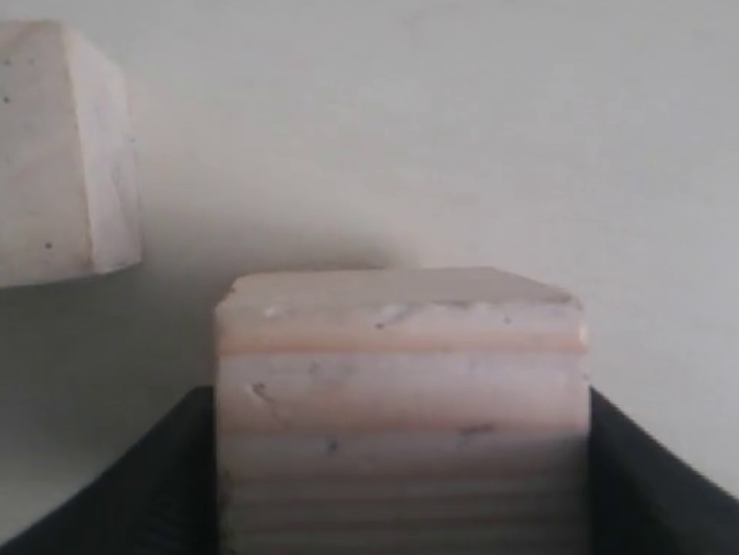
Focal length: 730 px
Prompt: In this picture, how far from the camera is point column 477, row 536? (in inches)
Response: 3.8 inches

Prompt: Is it more than 7 inches from the camera to point column 446, row 484? Answer yes or no.
Response: no

Prompt: From this vantage point, how far off is point column 106, row 542? (in inches)
Response: 3.0 inches

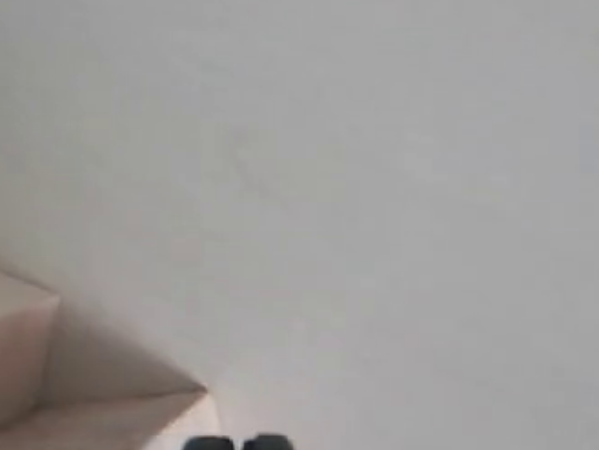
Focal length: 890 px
Prompt: In this picture, how far from the camera is point column 235, row 396? (in inches)
Response: 6.8 inches

Prompt: Is it more than 3 inches from the camera to point column 354, row 82? Answer yes or no.
Response: yes

Prompt: From this vantage point, how far off is point column 268, row 97? (in inches)
Response: 6.5 inches

